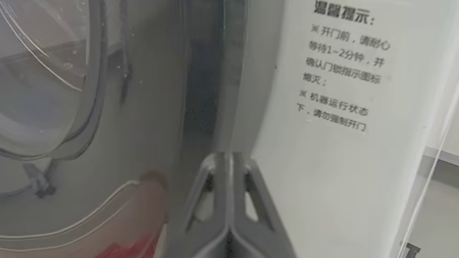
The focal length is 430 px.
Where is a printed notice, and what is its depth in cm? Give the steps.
Location: (346, 64)
Opposite edges: (302, 50), (391, 71)
Size in the image = sqrt((391 - 302)**2 + (71 - 50)**2) = 91 px
True size ~ 3.3 cm
Depth = focal length * true size / size in the image = 430 * 3.3 / 91 = 15.6 cm
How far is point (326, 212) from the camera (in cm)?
18.1
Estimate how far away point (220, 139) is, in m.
0.159
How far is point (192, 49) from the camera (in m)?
0.145
